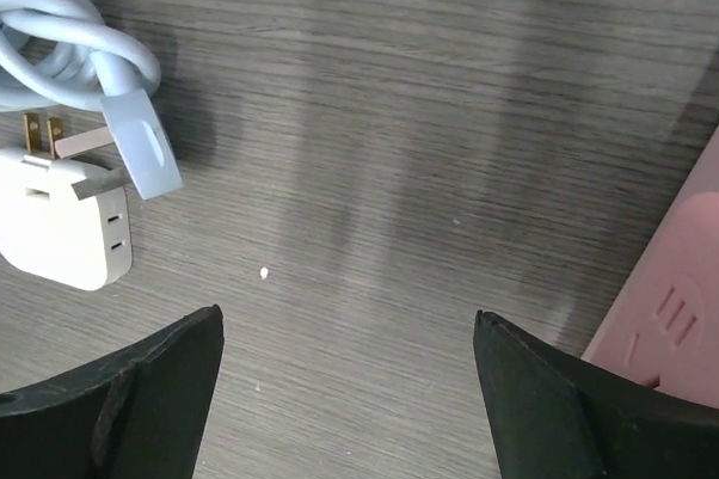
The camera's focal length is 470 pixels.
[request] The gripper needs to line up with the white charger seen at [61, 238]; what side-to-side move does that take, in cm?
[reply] 12.4 cm left.
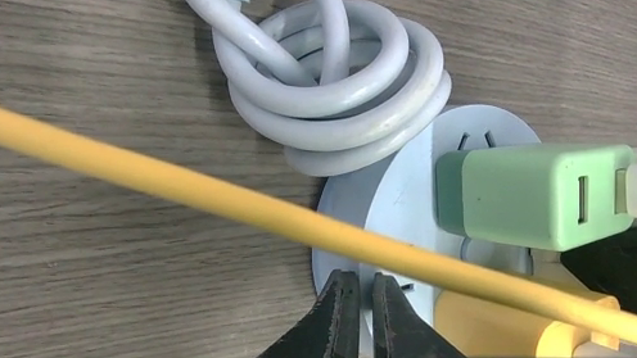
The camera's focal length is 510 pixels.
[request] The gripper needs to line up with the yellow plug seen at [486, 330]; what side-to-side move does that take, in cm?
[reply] 3.6 cm right.
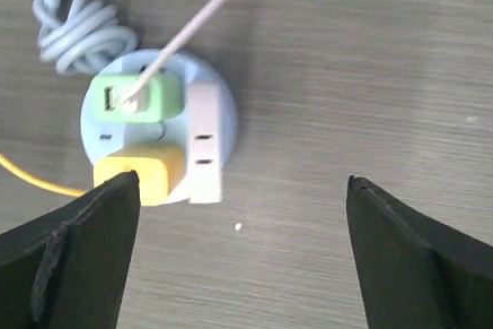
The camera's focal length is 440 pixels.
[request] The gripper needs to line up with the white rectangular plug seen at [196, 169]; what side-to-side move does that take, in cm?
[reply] 2.9 cm left.
